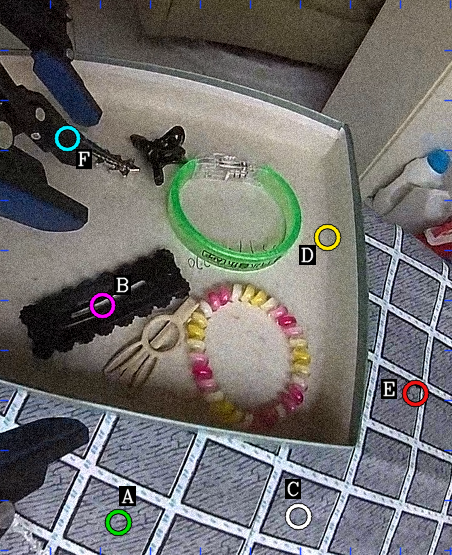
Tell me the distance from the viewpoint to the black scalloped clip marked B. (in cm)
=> 17.9 cm
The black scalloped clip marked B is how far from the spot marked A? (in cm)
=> 10.4 cm
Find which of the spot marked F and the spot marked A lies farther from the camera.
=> The spot marked F
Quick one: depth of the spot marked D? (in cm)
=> 23.8 cm
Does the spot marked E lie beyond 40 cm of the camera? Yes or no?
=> No
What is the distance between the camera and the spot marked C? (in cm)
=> 16.7 cm
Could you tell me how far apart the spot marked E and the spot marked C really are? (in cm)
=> 11.0 cm
